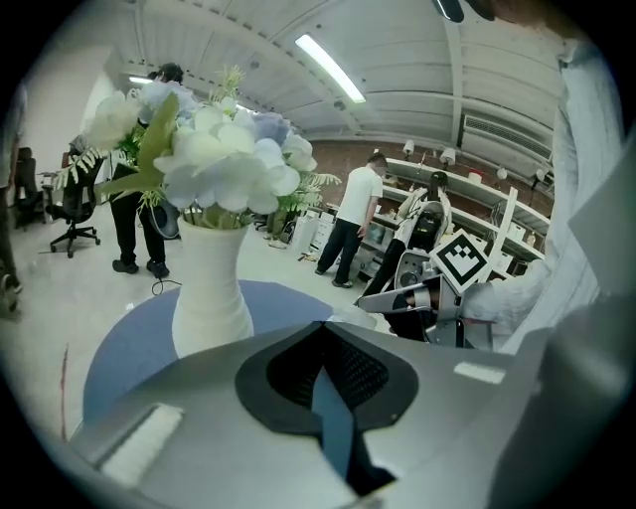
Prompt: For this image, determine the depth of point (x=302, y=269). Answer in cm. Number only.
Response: 199.4

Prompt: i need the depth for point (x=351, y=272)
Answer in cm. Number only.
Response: 220.8

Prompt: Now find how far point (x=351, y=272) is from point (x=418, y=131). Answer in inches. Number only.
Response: 112.0

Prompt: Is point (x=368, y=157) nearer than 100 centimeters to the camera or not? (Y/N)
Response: N.

